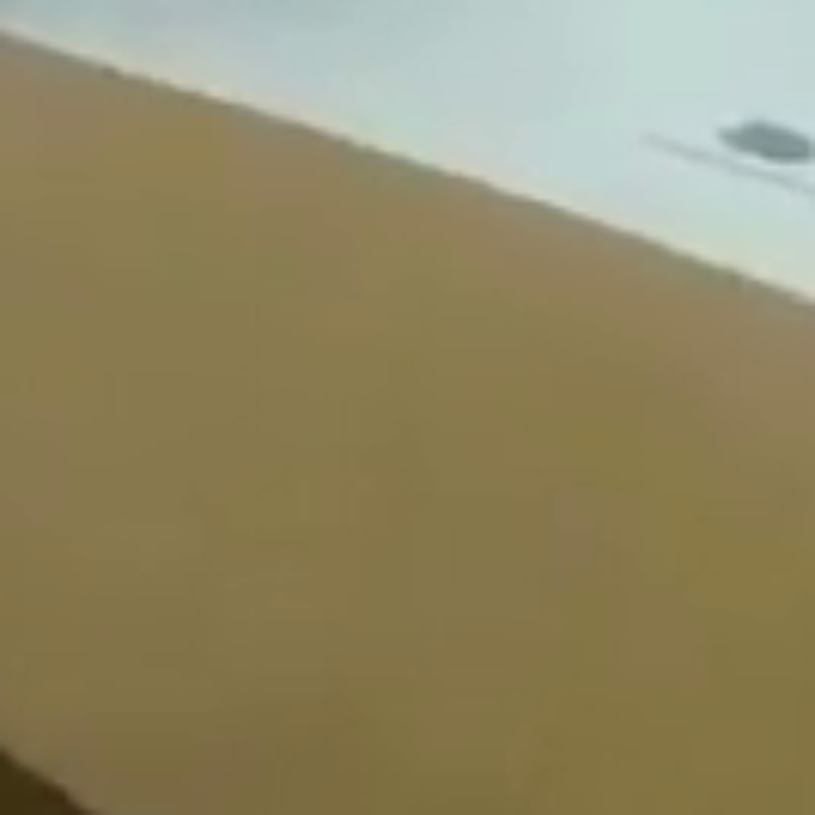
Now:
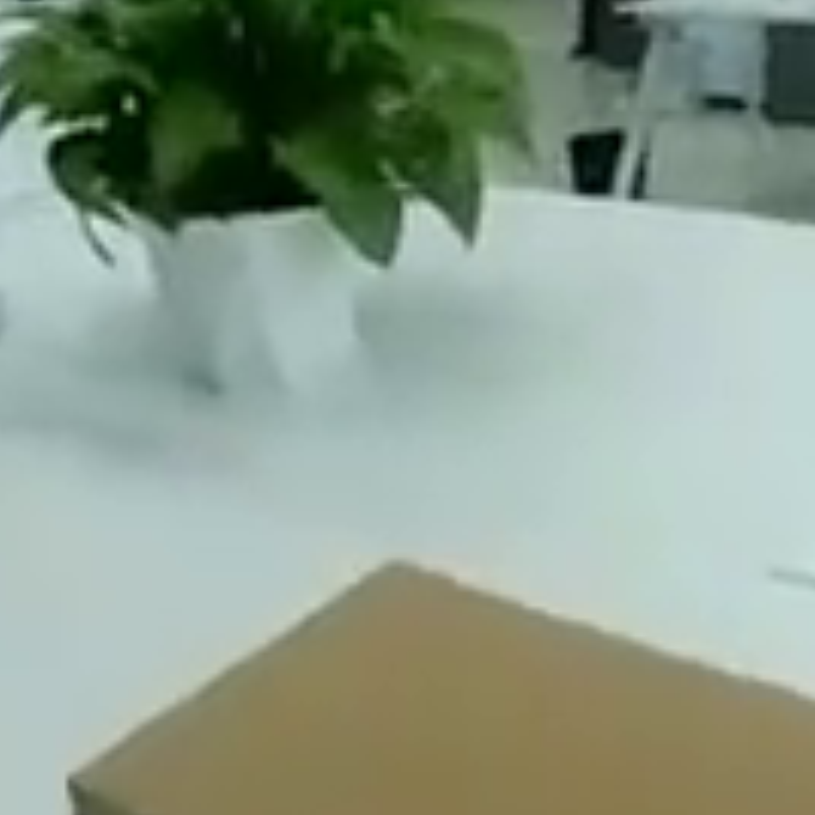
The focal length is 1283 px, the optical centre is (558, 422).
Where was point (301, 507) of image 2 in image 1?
[82, 46]
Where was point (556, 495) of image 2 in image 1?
[387, 46]
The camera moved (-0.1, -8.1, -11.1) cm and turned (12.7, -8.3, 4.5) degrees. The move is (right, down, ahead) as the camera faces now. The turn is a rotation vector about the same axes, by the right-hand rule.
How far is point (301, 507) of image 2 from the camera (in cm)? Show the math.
Match in image 1: (82, 46)
Lens distortion: too large to triangulate
Depth by eye ≈ 70.8 cm
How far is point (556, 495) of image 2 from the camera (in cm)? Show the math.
Match in image 1: (387, 46)
Lens distortion: too large to triangulate
Depth by eye ≈ 71.1 cm
